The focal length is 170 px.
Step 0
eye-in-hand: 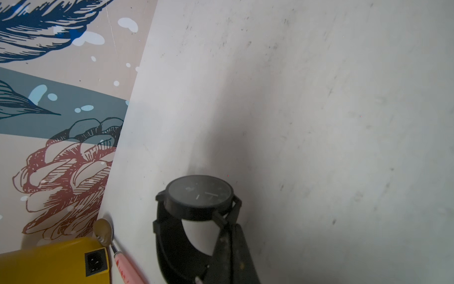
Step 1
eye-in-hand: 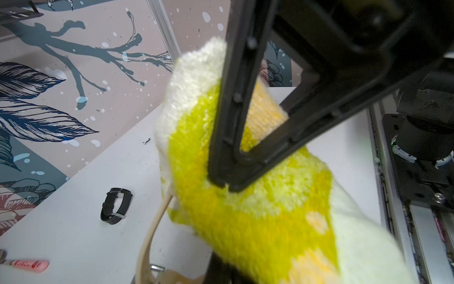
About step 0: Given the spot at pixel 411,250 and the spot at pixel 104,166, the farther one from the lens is the spot at pixel 104,166.
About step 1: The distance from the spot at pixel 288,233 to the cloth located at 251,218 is 14 mm.
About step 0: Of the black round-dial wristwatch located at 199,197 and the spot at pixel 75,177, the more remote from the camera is the spot at pixel 75,177.
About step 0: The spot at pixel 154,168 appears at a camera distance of 196 mm.
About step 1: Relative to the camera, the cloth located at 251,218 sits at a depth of 64 mm.
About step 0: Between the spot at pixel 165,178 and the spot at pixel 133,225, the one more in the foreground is the spot at pixel 165,178.
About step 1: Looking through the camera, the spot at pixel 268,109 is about 63 mm away.
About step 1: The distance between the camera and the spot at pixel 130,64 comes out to 629 mm.
